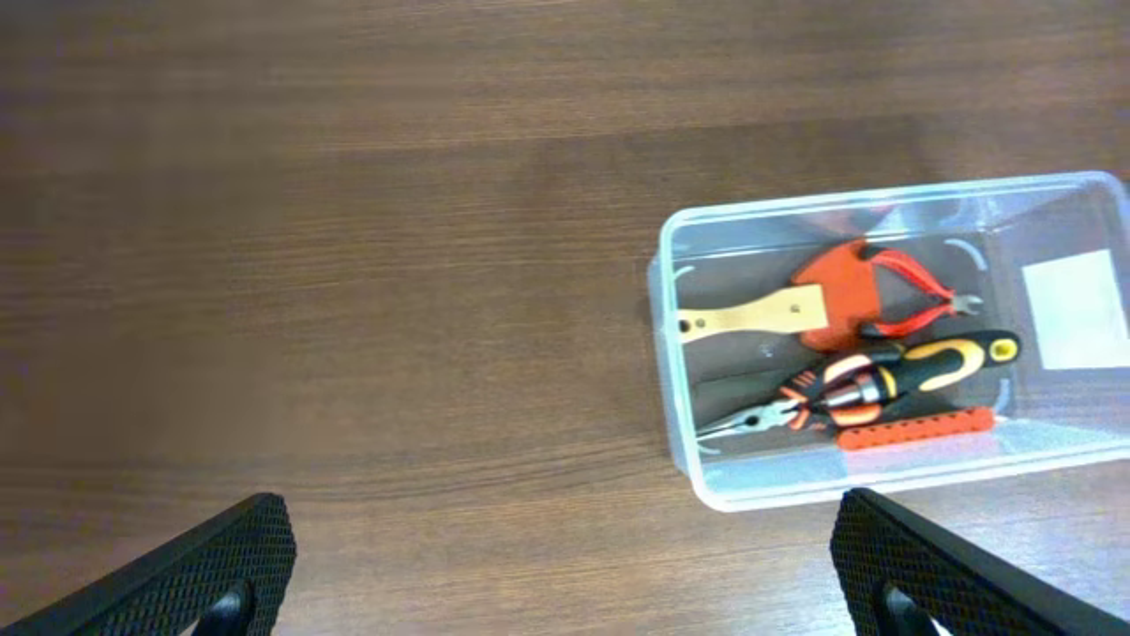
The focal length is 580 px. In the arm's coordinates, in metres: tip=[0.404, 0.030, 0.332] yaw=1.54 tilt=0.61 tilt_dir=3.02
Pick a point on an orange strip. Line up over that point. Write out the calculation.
Orange strip: at (915, 426)
Spot straight below the gripper: (539, 433)
Error right in the image: about 0.283 m
Error up in the image: about 0.007 m
Image right, in the arm's axes = (cos(yaw), sin(yaw)) = (cos(1.54), sin(1.54)) = (0.031, 1.000)
Image up, in the arm's axes = (-sin(yaw), cos(yaw)) = (-1.000, 0.031)
Move = error right * image right + error up * image up = 0.283 * (0.031, 1.000) + 0.007 * (-1.000, 0.031) = (0.002, 0.283) m
New position = tip + move = (0.404, 0.030) + (0.002, 0.283) = (0.406, 0.313) m
Length of the move = sqrt(0.002^2 + 0.283^2) = 0.283 m
Lined up before the move (within 0.02 m)? 0.283 >= 0.02, so no
